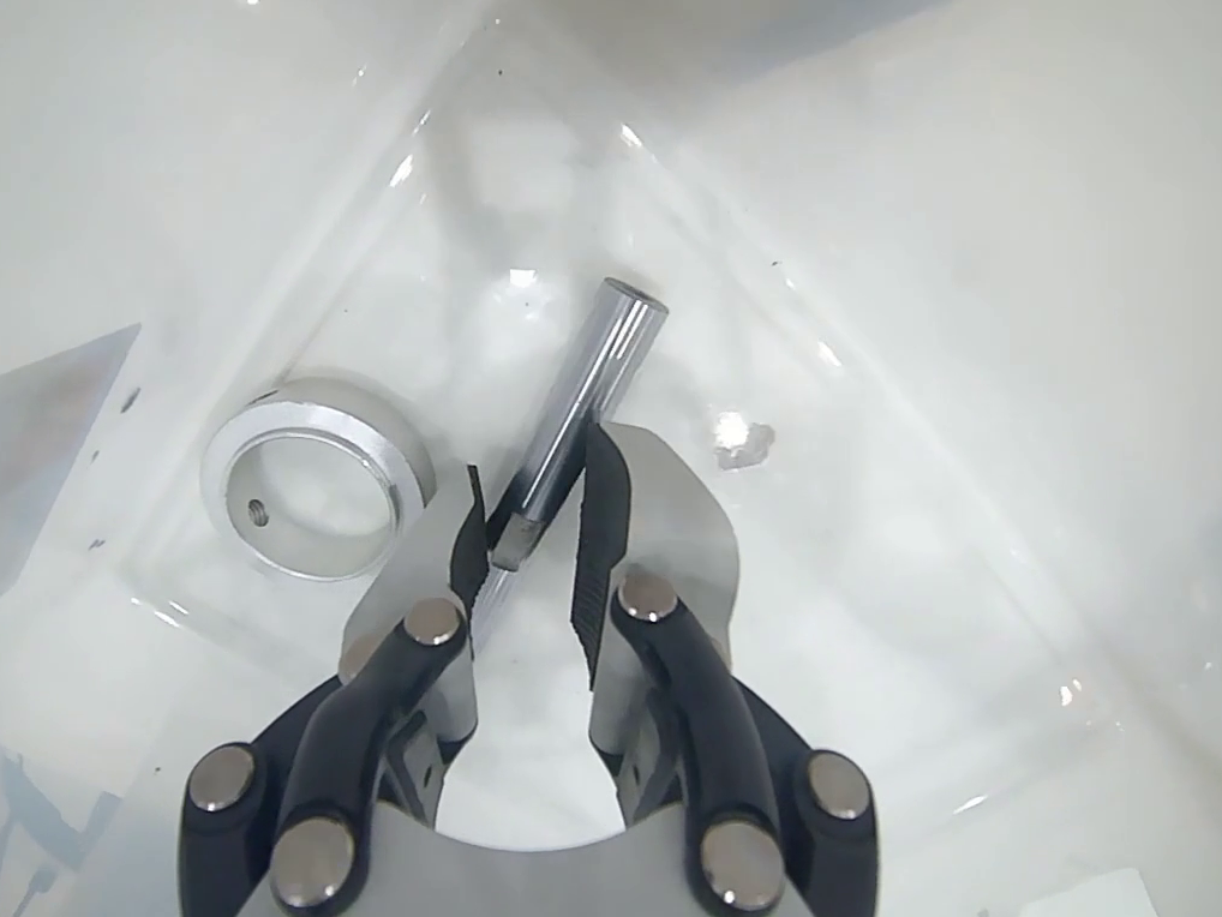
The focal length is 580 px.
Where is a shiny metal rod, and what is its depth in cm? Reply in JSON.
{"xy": [592, 375], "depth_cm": 13.0}
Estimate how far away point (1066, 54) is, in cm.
10.3
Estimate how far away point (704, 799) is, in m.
0.065
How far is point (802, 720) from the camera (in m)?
0.189
